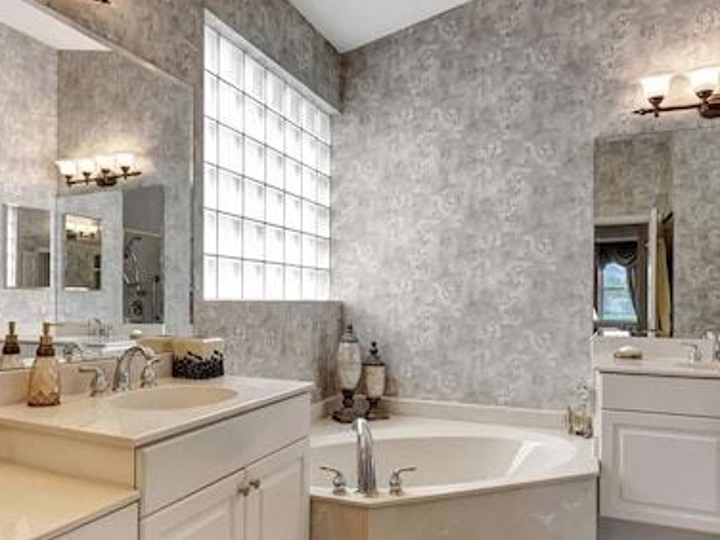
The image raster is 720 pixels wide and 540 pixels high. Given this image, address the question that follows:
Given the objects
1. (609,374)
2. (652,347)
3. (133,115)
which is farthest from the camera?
(652,347)

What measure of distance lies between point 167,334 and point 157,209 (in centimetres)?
47

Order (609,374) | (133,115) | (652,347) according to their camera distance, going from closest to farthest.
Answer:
1. (133,115)
2. (609,374)
3. (652,347)

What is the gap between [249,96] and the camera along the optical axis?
290 centimetres

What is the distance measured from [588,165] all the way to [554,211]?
0.90ft

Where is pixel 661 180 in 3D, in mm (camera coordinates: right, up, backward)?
(1468, 422, -2894)

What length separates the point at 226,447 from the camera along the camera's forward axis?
1479mm

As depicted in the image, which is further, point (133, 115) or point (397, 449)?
point (397, 449)

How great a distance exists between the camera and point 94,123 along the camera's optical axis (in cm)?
185

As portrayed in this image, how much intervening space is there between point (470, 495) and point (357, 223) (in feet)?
6.25

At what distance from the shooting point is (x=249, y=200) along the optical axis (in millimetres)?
2890

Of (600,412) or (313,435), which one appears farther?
(313,435)

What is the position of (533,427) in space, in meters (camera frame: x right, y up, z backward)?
(0.92, -0.85, -3.00)

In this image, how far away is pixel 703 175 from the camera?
9.27 ft

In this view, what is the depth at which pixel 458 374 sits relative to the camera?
10.6 ft

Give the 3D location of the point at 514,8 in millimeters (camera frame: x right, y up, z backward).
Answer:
(818, 1380, -3229)

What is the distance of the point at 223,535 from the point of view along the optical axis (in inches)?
56.8

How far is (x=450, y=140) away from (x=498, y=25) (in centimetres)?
64

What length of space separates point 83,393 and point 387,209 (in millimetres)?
2157

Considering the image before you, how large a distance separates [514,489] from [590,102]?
6.54 feet

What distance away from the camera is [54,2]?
1740mm

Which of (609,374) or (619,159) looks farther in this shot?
(619,159)

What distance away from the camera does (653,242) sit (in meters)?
2.88
